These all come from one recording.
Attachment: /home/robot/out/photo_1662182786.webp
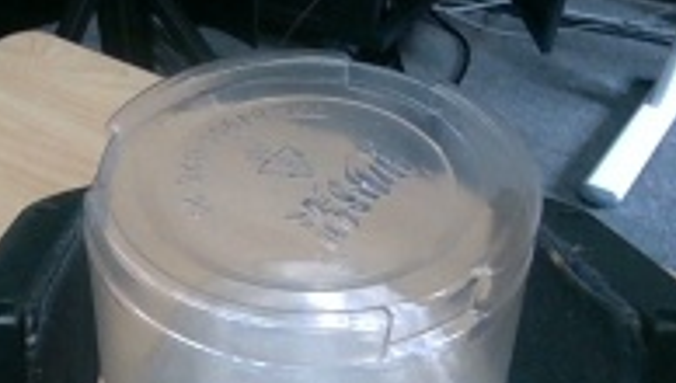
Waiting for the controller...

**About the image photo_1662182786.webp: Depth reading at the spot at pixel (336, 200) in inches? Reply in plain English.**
The spot at pixel (336, 200) sits about 3.5 inches away.

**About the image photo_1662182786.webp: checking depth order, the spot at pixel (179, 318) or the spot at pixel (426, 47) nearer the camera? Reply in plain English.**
Should be the spot at pixel (179, 318).

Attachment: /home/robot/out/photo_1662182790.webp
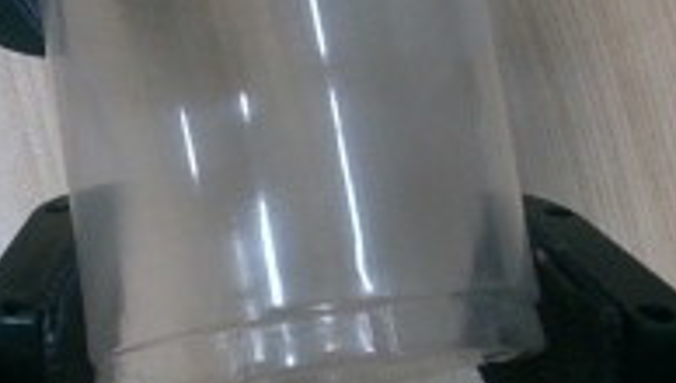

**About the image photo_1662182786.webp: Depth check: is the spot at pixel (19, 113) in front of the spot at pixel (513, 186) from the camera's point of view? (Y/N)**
N

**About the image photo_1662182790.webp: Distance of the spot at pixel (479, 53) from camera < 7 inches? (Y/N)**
Y

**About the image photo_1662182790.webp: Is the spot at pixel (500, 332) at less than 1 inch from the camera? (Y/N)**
N

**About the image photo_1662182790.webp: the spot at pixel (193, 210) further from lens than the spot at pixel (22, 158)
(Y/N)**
N

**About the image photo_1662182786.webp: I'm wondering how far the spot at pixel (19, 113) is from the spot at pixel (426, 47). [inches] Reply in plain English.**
Best guess: 59.0 inches.

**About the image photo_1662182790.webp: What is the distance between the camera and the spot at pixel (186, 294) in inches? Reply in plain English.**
About 2.9 inches.

